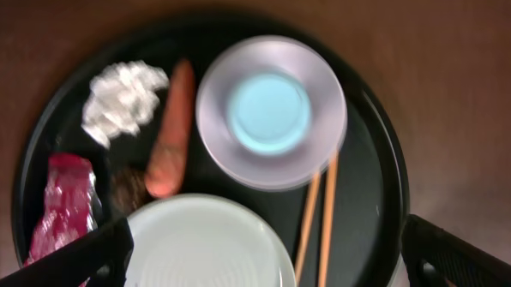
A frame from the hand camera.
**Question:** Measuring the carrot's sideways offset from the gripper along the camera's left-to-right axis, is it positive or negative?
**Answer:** Negative

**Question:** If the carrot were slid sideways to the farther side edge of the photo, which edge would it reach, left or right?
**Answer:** Right

